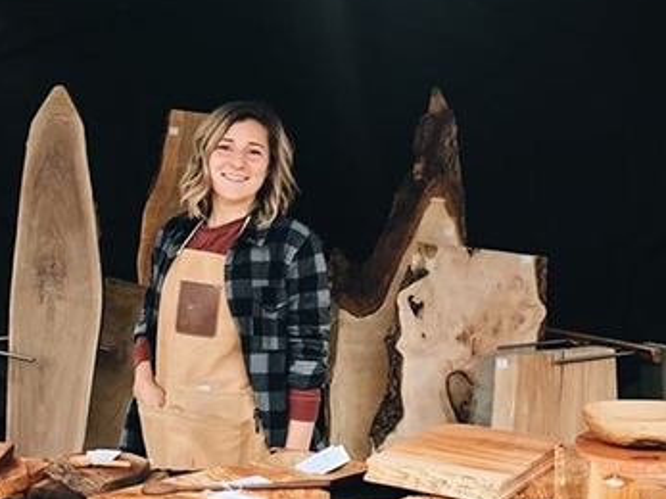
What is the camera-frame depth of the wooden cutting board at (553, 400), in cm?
298.2
